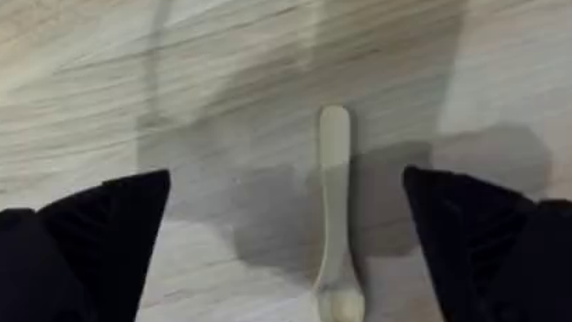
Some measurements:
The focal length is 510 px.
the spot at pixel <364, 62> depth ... 8.7 inches
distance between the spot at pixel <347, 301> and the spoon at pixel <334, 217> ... 1.6 inches
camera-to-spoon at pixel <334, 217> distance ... 9.3 inches
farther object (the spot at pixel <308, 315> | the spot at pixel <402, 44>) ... the spot at pixel <308, 315>
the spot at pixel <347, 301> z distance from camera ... 9.6 inches
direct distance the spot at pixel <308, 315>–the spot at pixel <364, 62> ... 4.9 inches
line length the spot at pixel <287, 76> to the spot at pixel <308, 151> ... 1.4 inches
